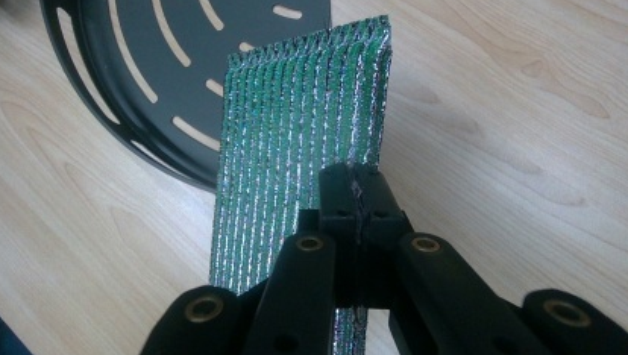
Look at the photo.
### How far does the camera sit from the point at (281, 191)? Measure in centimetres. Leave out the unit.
14

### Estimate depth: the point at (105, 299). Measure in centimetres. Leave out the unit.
26

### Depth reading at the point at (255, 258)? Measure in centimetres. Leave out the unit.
15

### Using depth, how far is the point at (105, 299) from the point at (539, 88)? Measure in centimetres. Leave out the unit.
36

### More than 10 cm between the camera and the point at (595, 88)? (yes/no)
Yes.

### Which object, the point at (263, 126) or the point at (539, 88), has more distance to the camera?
point at (539, 88)

